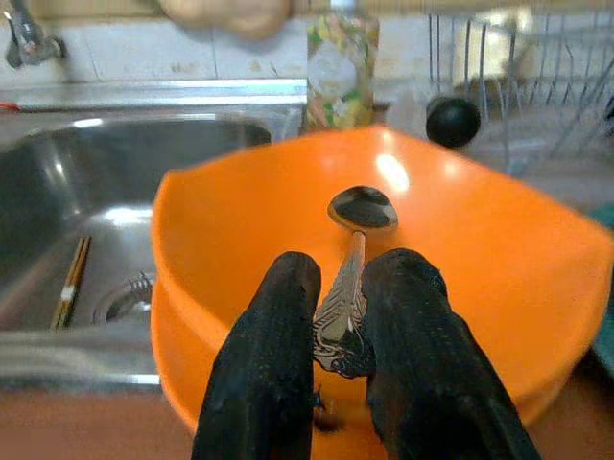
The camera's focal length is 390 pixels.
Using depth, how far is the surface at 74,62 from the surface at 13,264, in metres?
About 0.309 metres.
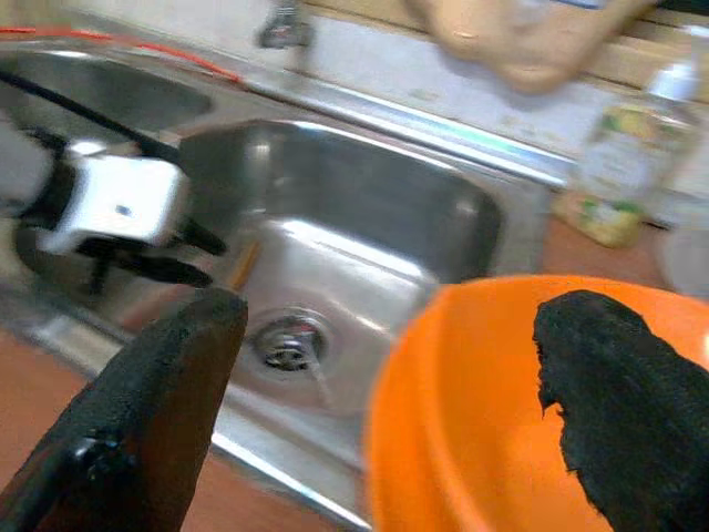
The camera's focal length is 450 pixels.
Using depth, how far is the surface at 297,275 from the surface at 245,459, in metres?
About 0.363 metres.
